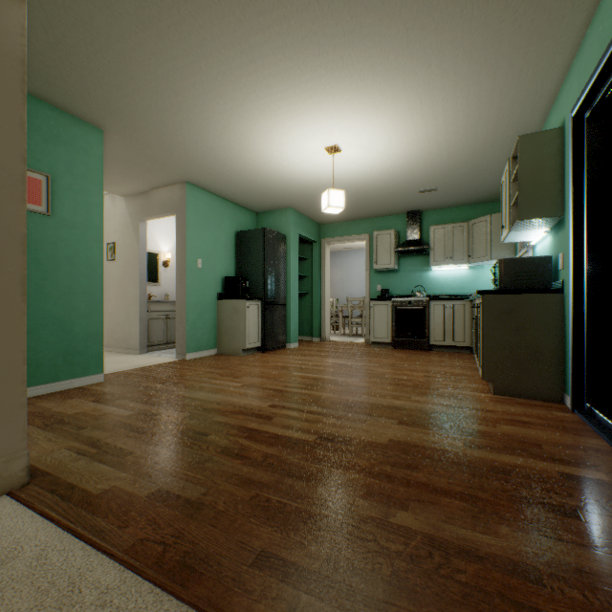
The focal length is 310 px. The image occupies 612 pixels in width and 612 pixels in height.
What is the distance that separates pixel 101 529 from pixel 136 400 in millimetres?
1565

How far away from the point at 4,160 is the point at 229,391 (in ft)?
6.74

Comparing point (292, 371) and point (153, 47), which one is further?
point (292, 371)

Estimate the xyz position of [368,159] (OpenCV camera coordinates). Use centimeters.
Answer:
(75, -175, 365)

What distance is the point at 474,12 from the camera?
183 centimetres

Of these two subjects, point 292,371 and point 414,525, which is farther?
point 292,371

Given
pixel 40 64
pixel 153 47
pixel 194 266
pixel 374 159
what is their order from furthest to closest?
pixel 194 266 → pixel 374 159 → pixel 40 64 → pixel 153 47

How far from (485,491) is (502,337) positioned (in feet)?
5.55

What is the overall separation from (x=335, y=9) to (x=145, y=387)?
10.4 ft

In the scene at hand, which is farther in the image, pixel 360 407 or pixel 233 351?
pixel 233 351

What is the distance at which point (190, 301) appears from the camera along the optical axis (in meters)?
4.36

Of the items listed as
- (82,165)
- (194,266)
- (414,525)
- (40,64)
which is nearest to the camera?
(414,525)

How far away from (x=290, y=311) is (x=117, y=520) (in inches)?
175

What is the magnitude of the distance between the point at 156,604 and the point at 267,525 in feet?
1.22

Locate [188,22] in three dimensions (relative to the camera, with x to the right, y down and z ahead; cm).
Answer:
(-72, -175, 189)

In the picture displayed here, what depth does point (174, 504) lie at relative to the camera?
1.16 metres

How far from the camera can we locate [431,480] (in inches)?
52.0

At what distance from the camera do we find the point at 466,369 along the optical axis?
362cm

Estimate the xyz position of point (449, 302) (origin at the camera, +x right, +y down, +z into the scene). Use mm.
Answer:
(2331, -54, 4957)

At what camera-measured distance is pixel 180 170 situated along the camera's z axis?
396cm

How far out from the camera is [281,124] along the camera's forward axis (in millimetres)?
2955

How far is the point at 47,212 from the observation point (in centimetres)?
262

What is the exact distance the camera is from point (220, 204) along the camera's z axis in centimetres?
490
